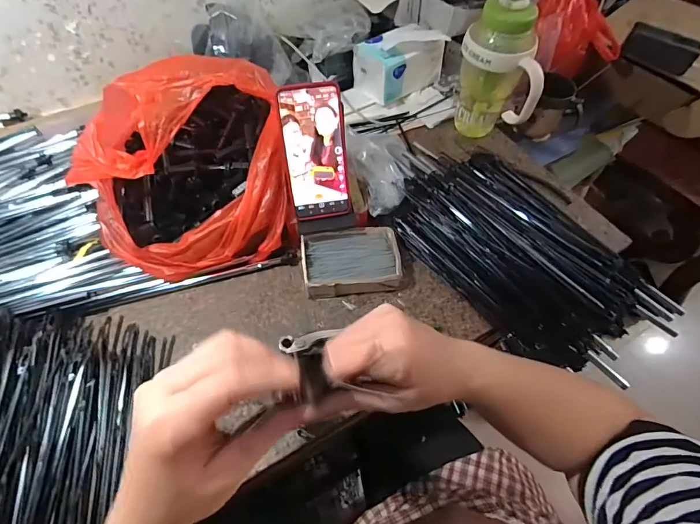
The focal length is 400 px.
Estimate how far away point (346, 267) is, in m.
0.527
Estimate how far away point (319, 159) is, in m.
0.493
